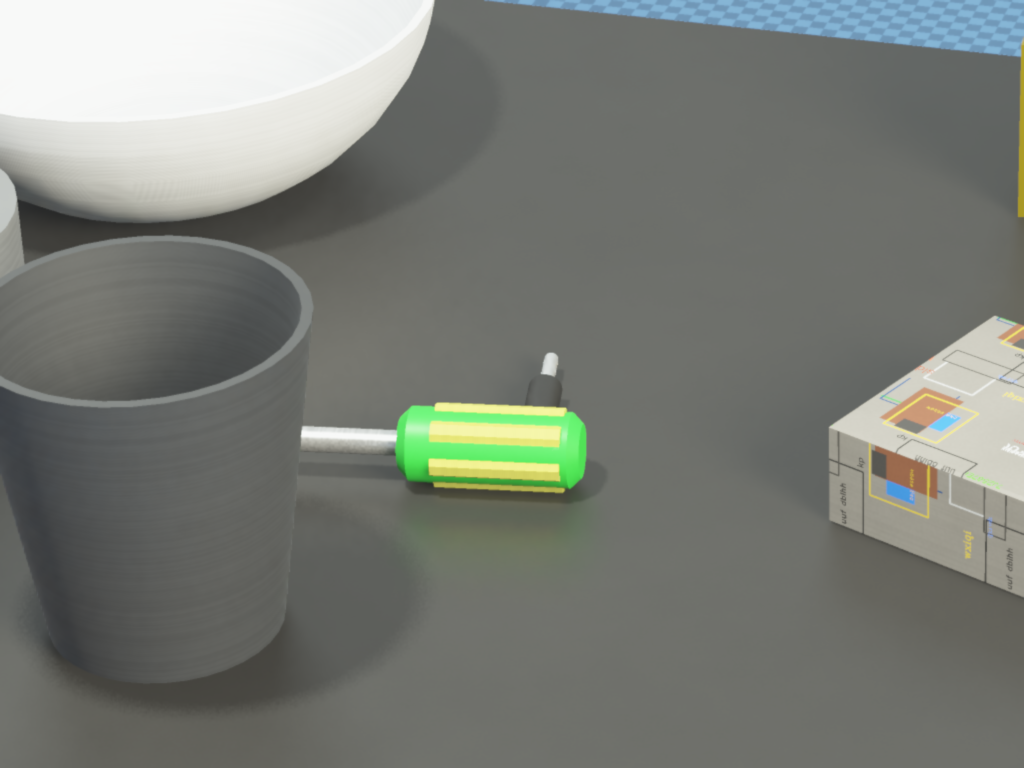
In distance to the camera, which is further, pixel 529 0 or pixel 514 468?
pixel 529 0

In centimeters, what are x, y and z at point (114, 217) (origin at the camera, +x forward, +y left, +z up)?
(127.3, 12.3, 5.1)

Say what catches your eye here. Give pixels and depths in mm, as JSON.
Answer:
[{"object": "cup", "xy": [155, 480], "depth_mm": 1030}]

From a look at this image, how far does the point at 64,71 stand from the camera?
4.485ft

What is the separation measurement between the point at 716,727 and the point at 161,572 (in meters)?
0.146

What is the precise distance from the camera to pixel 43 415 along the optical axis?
102.3 cm

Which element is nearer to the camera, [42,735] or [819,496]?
[42,735]

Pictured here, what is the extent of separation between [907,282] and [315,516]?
0.696 ft

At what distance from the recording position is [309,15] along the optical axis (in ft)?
4.486

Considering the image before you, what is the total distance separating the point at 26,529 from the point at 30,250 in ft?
0.785

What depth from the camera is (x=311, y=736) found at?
1.048 metres

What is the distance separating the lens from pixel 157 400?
1.017 meters

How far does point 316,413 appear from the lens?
1.190 m

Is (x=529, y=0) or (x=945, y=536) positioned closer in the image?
(x=945, y=536)

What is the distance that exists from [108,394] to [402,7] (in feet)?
0.885

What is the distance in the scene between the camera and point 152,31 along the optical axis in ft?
4.526

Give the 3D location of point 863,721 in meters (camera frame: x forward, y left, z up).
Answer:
(1.043, -0.089, -0.085)

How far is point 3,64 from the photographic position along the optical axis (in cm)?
135.7
